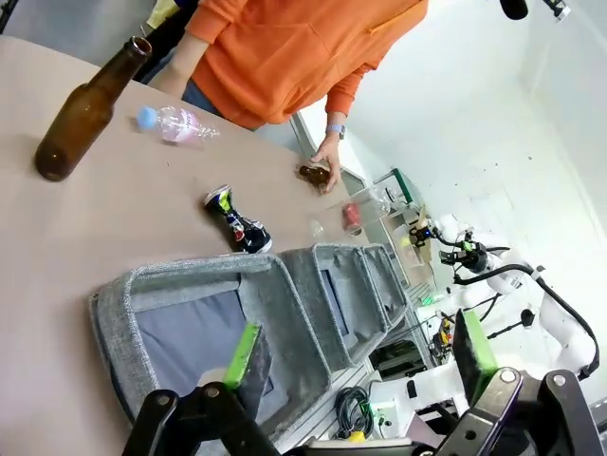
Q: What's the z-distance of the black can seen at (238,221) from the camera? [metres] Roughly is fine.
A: About 0.54 metres from the camera.
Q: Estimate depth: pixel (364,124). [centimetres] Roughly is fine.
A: Depth: 352 centimetres.
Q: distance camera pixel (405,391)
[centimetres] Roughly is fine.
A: Somewhere near 94 centimetres.
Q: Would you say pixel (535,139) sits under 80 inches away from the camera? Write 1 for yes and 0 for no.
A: 0
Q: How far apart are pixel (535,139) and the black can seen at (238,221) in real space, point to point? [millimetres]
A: I'd say 3743 millimetres.
